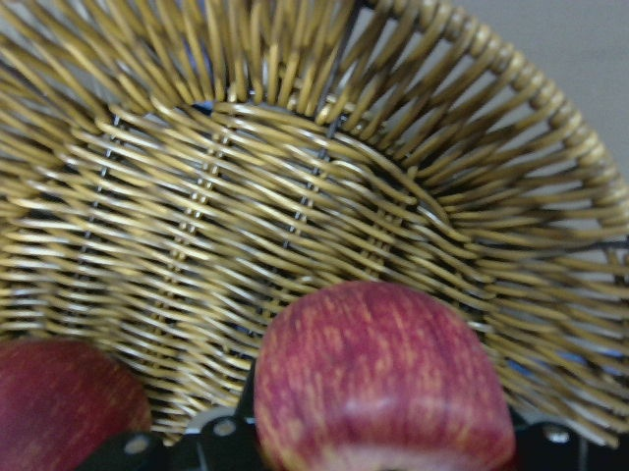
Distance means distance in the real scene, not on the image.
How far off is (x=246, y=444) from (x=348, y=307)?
4.3 centimetres

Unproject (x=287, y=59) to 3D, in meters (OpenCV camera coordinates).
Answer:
(-0.011, -0.053, 0.138)

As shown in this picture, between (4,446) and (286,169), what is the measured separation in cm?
11.8

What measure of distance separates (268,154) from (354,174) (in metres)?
0.031

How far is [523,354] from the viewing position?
16.8 centimetres

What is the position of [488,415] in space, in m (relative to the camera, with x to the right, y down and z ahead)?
(0.040, 0.043, 0.110)

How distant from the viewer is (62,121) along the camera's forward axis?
0.505 feet

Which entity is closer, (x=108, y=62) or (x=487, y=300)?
(x=108, y=62)

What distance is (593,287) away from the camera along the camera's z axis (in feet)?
0.456

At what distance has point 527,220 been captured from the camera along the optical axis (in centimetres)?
14.4

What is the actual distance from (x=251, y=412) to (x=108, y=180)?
10.1 cm

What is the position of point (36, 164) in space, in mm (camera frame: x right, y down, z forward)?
(-99, -25, 159)

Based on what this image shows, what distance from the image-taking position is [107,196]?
0.166 metres

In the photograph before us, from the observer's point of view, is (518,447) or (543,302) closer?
(518,447)

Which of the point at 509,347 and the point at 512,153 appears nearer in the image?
the point at 512,153

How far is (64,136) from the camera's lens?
156 mm

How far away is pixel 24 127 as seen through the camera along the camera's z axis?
14.8 cm

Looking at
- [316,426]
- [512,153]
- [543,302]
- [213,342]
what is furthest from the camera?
[213,342]

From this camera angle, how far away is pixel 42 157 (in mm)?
158

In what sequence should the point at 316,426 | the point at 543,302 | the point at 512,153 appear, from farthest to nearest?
the point at 543,302
the point at 512,153
the point at 316,426

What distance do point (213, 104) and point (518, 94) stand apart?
0.096 meters

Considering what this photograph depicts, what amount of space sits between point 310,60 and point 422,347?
8.8cm

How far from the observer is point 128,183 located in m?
0.166
